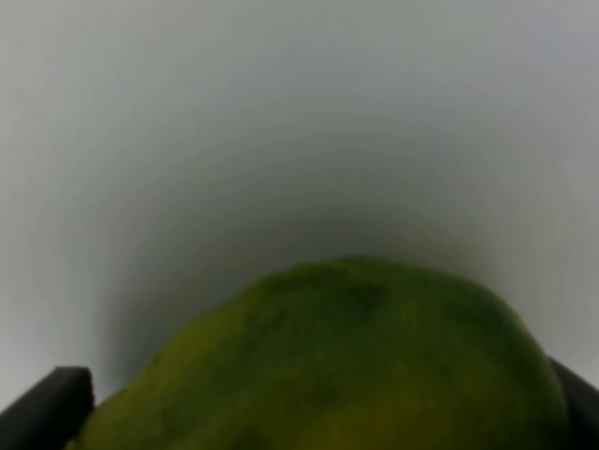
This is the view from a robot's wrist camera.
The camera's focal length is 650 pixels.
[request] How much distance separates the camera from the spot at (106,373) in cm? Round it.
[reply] 13 cm
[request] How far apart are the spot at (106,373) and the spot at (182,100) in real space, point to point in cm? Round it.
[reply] 6 cm
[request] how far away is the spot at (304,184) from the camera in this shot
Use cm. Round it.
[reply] 12 cm
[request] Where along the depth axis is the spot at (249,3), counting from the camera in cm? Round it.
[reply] 11 cm
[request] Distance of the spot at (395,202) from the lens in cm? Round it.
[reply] 12 cm
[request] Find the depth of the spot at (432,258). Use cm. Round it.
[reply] 12 cm
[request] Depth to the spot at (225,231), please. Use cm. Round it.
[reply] 12 cm
